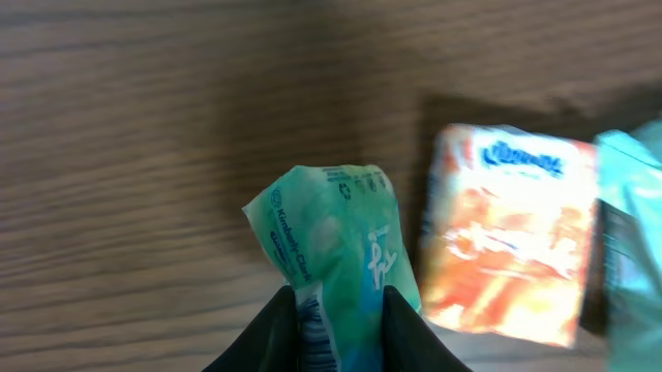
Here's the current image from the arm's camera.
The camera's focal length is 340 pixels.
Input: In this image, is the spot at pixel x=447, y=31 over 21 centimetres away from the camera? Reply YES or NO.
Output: NO.
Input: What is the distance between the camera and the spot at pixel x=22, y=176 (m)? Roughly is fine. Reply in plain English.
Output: The depth of the spot at pixel x=22, y=176 is 0.15 metres.
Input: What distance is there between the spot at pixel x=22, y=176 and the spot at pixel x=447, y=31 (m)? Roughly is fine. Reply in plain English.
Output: The spot at pixel x=447, y=31 lies at a distance from the spot at pixel x=22, y=176 of about 0.20 metres.
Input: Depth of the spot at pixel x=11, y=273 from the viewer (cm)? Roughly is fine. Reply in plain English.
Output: In camera coordinates, the spot at pixel x=11, y=273 has a depth of 15 centimetres.
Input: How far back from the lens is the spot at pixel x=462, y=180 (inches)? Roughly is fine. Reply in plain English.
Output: The estimated depth of the spot at pixel x=462, y=180 from the camera is 5 inches.
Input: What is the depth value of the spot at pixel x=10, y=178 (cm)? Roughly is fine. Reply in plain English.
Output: The spot at pixel x=10, y=178 lies at roughly 15 centimetres from the camera.
